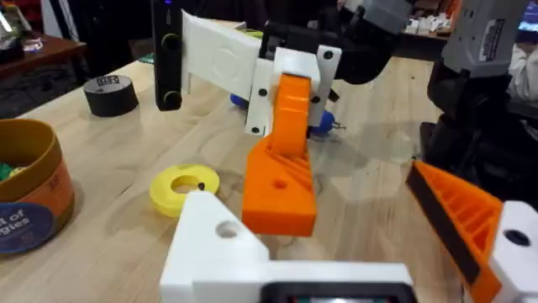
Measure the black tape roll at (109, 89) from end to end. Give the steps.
Real size ≈ 8.1 cm
Opposite edges: (89, 103), (132, 88)
Apparent size = sqrt((132 - 89)^2 + (103 - 88)^2) = 46 px
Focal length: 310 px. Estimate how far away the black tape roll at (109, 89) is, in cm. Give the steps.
Depth = focal length * real size / apparent size = 310 * 8.1 / 46 = 54.6 cm
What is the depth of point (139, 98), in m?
0.636
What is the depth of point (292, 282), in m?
0.096
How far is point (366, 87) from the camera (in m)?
0.707
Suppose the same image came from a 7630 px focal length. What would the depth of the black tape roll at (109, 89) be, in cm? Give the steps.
Depth = focal length * real size / apparent size = 7630 * 8.1 / 46 = 1343.5 cm
